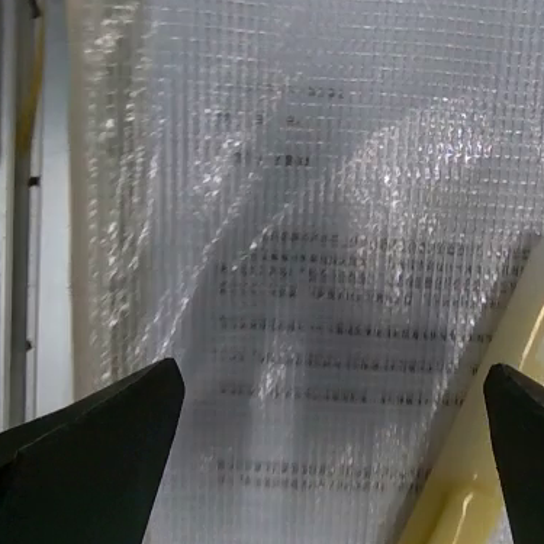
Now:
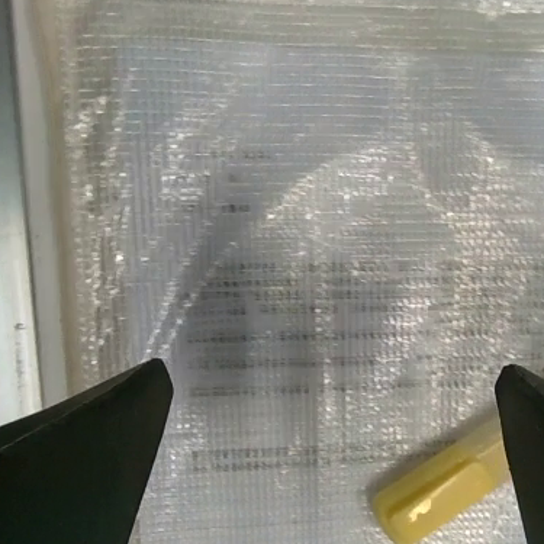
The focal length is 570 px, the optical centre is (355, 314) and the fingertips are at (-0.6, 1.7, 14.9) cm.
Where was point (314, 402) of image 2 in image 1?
[372, 413]
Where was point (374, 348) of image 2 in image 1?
[455, 354]
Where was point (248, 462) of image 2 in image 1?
[285, 478]
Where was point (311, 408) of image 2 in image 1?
[367, 420]
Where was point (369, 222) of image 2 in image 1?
[464, 191]
